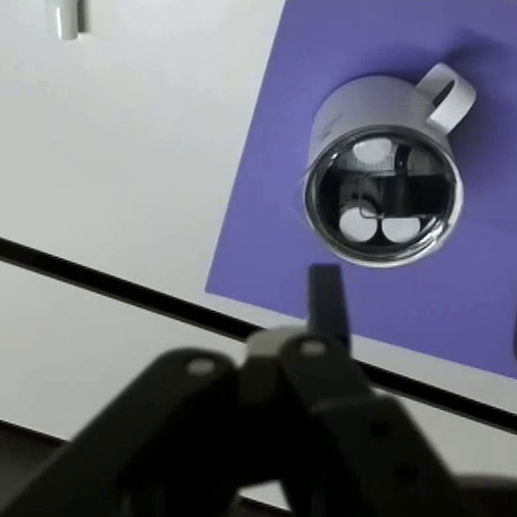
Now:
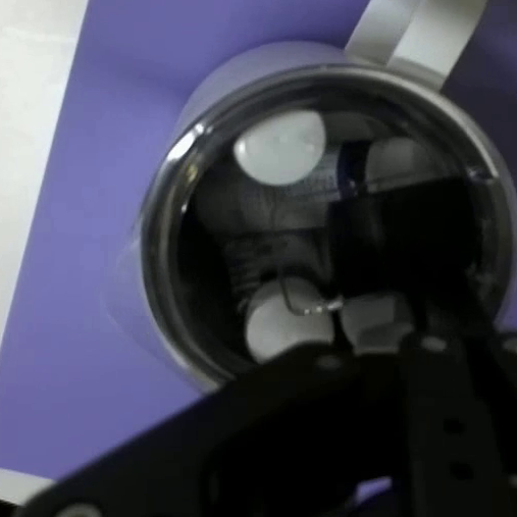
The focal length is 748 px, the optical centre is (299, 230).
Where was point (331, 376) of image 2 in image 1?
on the gripper
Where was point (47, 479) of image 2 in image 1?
[241, 302]
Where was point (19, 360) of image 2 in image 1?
[229, 241]
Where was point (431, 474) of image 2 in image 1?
on the gripper
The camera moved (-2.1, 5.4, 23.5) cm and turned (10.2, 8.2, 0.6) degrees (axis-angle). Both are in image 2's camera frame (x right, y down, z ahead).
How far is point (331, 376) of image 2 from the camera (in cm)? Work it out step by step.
Match in image 1: it moves with the camera, so can't triangulate
Depth by eye ≈ 11.6 cm
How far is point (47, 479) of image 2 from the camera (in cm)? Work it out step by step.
Match in image 1: (241, 302)
Lens distortion: small
Without the rotation = (241, 302) rotated by (-10.2, -8.2, -0.6) degrees = (129, 445)
Parallax in x = 129 - 47 = 82 px
Pixels from centre = 129 - 299 = -170 px
Depth = (focal length · move right - pixels from centre · move ahead) / parallax = (748 · (-2.1) - (-170) · 23.5) / 82 = (-1570.8 - (-3995)) / 82 = 2424.2 / 82 = 29.6 cm
